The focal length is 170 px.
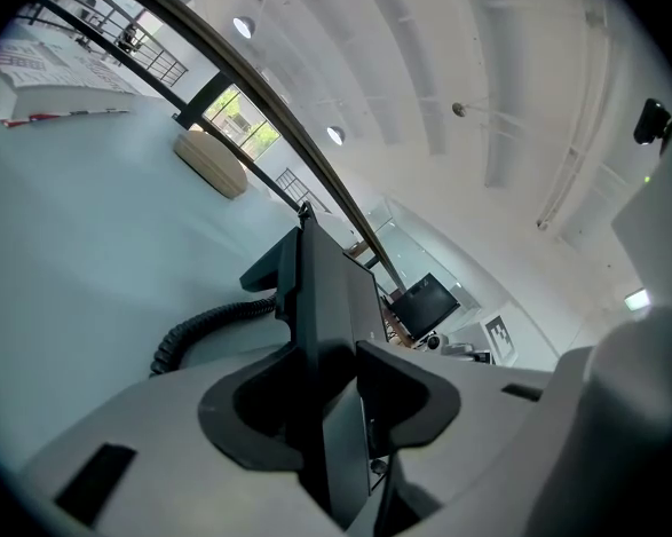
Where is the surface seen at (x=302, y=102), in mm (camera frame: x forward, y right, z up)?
(4205, -1012, 5454)

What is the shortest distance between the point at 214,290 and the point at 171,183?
0.163 meters

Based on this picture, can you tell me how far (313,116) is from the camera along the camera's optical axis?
4.593 m

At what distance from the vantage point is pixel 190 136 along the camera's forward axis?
0.189 metres

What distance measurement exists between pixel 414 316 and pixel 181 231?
146.0 cm

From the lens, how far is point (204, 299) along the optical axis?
0.120 m

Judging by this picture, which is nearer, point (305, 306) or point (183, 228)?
point (305, 306)

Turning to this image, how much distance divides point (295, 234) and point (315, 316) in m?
0.058

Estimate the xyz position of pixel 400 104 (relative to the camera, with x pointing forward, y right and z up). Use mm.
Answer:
(2632, 1398, 3369)

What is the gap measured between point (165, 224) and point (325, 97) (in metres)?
5.921

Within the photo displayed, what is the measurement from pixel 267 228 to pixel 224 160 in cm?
16.6

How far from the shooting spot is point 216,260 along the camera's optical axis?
161mm

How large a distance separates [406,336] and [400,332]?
63 millimetres

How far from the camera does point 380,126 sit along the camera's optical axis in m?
3.566

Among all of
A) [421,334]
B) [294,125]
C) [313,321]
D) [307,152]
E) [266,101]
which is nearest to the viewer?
[313,321]

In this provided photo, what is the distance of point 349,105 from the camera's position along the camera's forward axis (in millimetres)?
3518

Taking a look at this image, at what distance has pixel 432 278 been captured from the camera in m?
1.391

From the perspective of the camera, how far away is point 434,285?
53.16 inches

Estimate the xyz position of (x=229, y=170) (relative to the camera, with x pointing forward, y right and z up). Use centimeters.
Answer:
(24.4, -18.5, 17.2)

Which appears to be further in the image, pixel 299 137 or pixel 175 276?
pixel 299 137

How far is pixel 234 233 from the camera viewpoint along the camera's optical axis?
0.226m

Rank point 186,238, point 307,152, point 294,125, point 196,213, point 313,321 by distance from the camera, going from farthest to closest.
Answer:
point 307,152, point 294,125, point 196,213, point 186,238, point 313,321

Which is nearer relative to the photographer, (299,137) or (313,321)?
(313,321)
